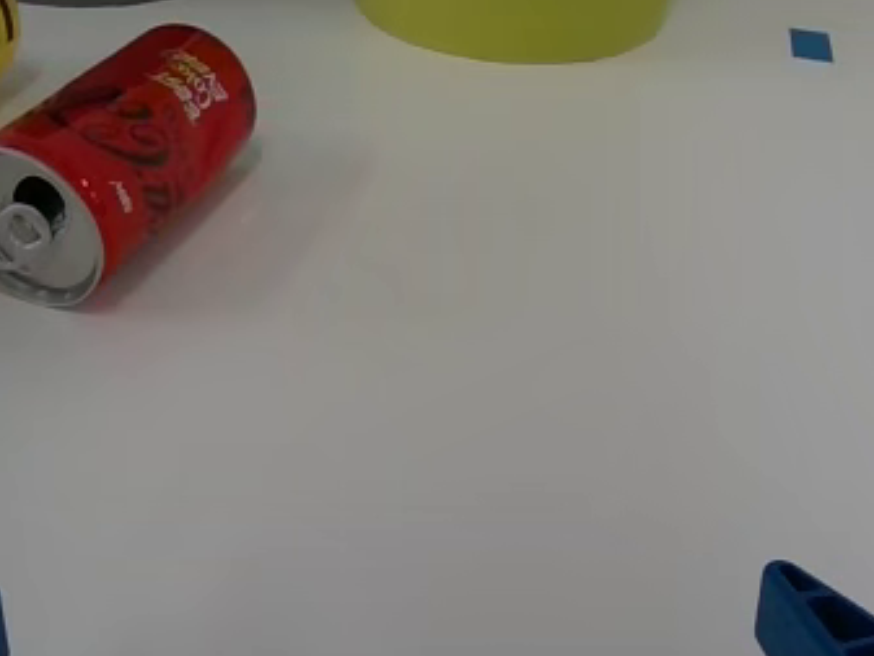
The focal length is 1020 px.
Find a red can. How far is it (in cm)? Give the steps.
Position in the image: (68, 193)
Edges: (53, 98), (165, 224)
Size in pixels = √((165 − 53)² + (224 − 98)²) = 169 px
Real size ≈ 4.9 cm
Depth = focal length × real size / size in pixels = 1020 × 4.9 / 169 = 29.6 cm
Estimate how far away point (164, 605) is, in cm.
22.5
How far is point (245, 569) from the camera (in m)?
0.234
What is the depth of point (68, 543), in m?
0.238
